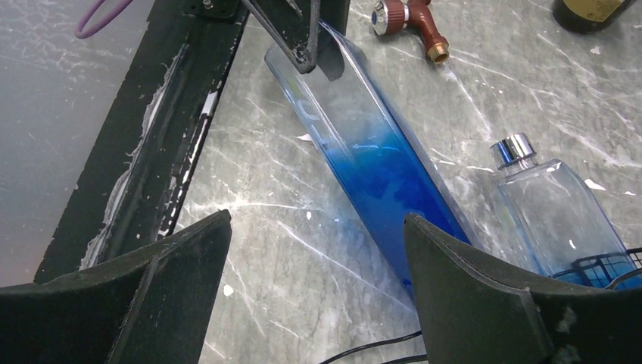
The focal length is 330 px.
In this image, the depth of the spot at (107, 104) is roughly 38.5cm.
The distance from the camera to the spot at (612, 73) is 38.4cm.
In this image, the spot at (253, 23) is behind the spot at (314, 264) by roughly 10.1cm.
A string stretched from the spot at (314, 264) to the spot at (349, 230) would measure 4.8cm.
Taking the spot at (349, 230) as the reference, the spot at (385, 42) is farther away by 7.5cm.
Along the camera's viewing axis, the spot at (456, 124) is 36.8cm out.
